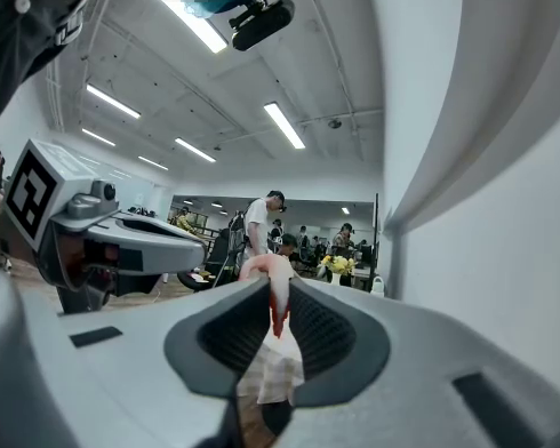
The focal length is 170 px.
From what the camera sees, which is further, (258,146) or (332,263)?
(258,146)

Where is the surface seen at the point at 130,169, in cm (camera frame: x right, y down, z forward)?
(-538.3, -174.9, 485.5)

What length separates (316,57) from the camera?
4.870 ft

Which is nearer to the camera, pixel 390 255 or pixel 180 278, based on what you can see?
pixel 180 278

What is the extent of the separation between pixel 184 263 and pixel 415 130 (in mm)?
900

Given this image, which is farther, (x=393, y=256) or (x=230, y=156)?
(x=230, y=156)

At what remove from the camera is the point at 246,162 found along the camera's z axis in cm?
524.7

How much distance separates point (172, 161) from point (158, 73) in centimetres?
410.2

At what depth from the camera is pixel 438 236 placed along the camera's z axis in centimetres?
72.3

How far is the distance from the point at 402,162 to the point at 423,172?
0.405m

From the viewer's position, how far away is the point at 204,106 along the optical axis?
304.4 cm

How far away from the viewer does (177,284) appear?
8.906 feet

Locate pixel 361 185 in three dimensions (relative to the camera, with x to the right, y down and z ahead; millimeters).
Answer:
(1775, -792, 3464)

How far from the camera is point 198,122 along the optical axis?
12.132ft

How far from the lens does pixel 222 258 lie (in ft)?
7.388

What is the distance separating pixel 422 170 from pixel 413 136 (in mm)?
175

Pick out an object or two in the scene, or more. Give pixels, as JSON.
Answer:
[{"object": "shrimp", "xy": [276, 280]}]

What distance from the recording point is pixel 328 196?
3.830 m
